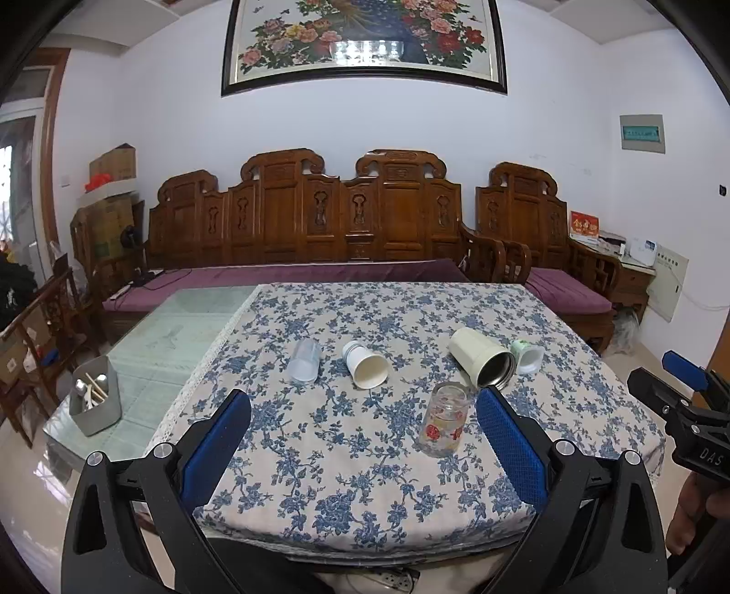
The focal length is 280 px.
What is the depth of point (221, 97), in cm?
125.5
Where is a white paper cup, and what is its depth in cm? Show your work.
Pixel: (368, 368)
Endpoints: (357, 340), (377, 385)
Size in pixels = sqrt((377 - 357)^2 + (385 - 340)^2) = 49 px
Physical size ≈ 9.4 cm
Depth = focal length * physical size / size in pixels = 280 * 9.4 / 49 = 53.7 cm
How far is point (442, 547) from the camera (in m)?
0.272
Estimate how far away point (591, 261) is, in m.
1.251
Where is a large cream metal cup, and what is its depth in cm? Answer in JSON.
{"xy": [495, 366], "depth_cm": 50.3}
